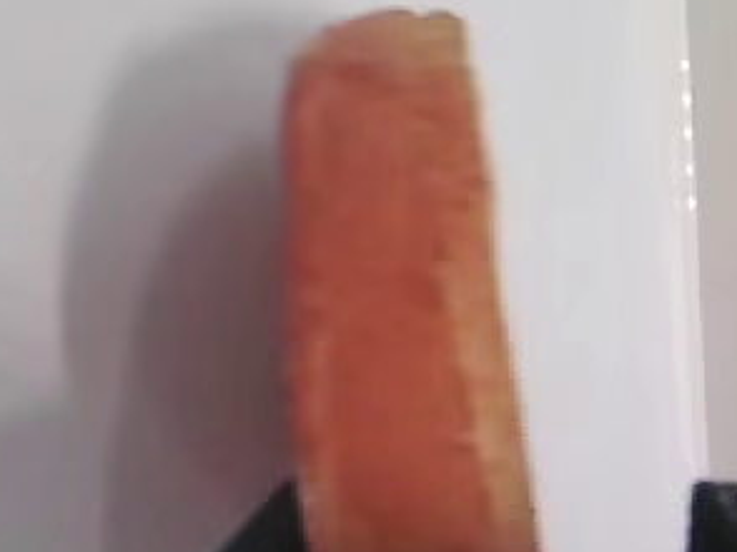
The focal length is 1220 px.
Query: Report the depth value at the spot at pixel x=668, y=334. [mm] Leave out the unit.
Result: 221
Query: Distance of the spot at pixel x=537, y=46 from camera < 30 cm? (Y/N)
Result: Y
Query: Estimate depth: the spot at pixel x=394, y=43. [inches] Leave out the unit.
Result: 4.4
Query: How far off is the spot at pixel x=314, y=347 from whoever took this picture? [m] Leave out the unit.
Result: 0.100
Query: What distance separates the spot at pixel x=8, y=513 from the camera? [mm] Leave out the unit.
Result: 145
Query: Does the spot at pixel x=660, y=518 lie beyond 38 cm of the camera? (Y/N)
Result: N
